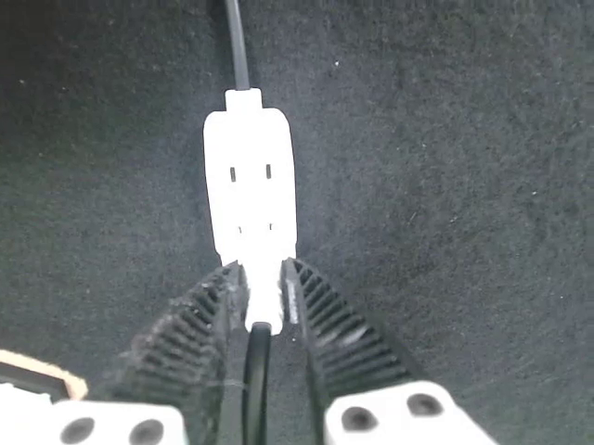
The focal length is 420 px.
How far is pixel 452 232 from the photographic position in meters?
0.174

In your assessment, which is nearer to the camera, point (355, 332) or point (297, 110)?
point (355, 332)

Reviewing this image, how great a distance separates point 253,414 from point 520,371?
0.526 ft

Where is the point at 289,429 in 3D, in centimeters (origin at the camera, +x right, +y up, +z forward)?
(-0.1, -10.2, 20.3)

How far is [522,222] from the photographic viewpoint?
17.6 centimetres

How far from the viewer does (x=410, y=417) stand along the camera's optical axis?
0.073 metres

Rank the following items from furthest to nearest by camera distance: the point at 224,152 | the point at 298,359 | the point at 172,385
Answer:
the point at 298,359 > the point at 224,152 > the point at 172,385

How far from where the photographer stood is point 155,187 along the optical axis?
0.154m

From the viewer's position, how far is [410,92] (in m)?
0.151

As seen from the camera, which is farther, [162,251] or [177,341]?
[162,251]

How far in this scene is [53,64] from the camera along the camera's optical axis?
136 millimetres

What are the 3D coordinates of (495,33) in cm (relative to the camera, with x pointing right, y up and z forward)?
(7.0, 6.4, 14.7)

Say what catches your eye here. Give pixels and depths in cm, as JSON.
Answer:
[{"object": "outlet", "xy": [251, 185], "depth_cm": 13.6}, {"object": "white plug", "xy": [264, 311], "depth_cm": 12.6}]

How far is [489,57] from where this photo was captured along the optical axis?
15.0cm

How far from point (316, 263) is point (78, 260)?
92mm

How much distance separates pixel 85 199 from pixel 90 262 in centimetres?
2.5

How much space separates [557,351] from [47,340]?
23.1 cm

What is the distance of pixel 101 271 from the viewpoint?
0.163 metres
